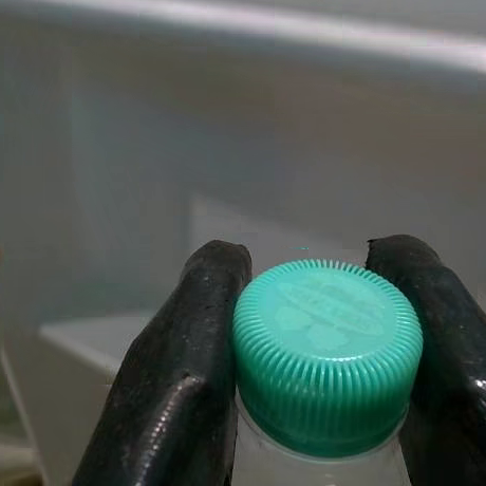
In camera coordinates, the teal cap has a depth of 6.0 cm.
Measured across, the teal cap comes to 2.7 cm.
